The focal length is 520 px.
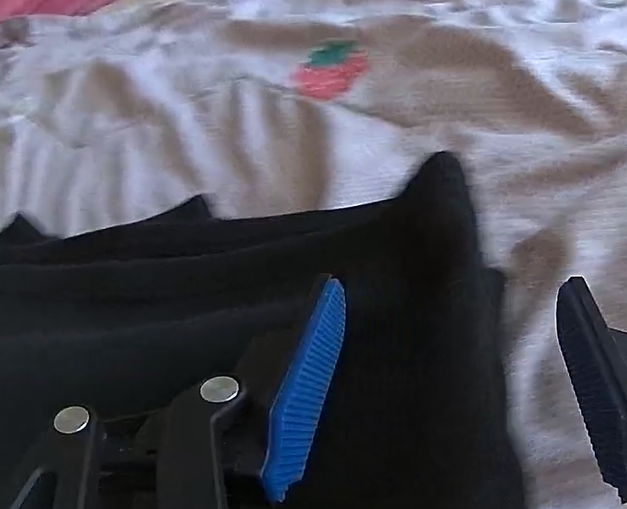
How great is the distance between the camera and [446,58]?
29.2 cm

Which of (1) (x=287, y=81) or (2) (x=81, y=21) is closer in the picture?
(1) (x=287, y=81)

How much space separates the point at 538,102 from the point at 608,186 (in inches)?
2.85

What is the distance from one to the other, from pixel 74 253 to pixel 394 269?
17.7 centimetres

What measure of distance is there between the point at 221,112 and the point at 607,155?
0.793 ft

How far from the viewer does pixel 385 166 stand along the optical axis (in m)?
0.26

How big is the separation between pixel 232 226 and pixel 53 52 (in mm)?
468

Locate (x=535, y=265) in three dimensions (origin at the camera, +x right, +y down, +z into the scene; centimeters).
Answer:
(8.9, 0.6, 19.8)

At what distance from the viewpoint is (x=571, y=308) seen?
0.10 metres

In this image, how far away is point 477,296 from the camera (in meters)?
0.17

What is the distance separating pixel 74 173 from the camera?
0.34 m

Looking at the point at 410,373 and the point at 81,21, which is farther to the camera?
the point at 81,21

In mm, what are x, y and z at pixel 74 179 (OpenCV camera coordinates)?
(-172, -44, 340)

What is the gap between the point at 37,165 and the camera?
36.1 cm

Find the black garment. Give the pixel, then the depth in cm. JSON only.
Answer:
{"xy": [201, 325], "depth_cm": 20.5}

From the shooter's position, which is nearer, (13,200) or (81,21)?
(13,200)

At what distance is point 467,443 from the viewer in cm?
14.4

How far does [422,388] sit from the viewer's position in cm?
15.9
